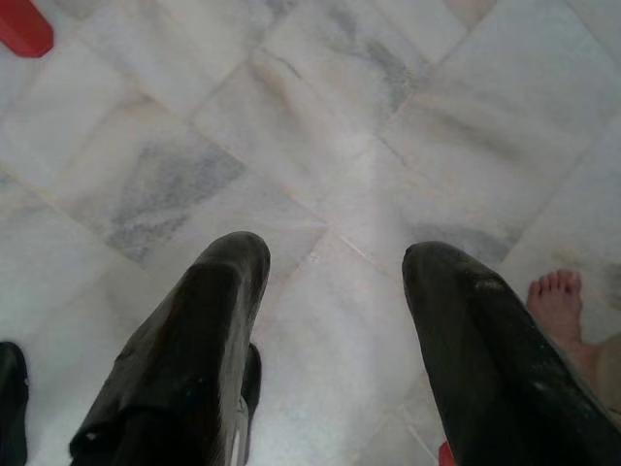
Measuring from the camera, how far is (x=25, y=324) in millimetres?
639

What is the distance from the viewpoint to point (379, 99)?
29.96 inches

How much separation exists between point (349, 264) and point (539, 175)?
43.6cm

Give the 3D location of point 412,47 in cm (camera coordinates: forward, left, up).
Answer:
(79.1, -21.4, 37.0)

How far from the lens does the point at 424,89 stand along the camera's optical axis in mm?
776

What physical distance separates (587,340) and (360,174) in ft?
1.698

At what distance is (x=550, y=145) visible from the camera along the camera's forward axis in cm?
80.8

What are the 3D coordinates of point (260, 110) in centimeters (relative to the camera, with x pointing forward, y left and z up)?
(73.5, 9.0, 22.3)

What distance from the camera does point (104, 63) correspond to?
0.729 m

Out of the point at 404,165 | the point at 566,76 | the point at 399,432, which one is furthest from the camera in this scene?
the point at 566,76

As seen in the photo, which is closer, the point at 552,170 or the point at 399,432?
the point at 399,432

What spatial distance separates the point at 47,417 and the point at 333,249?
534mm

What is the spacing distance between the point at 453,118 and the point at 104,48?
2.257ft

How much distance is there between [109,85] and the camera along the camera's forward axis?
721mm

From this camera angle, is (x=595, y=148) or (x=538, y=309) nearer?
(x=538, y=309)

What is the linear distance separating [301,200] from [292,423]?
379 mm

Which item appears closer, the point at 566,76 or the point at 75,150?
the point at 75,150

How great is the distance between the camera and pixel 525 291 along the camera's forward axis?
27.96 inches

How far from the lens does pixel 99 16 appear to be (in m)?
0.745

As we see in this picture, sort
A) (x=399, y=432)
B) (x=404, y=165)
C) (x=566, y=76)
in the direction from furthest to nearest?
1. (x=566, y=76)
2. (x=404, y=165)
3. (x=399, y=432)

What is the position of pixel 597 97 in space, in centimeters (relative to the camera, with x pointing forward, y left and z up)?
(85.9, -64.5, 29.1)

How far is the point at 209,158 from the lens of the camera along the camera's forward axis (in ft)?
2.328

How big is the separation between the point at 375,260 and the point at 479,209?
229 millimetres
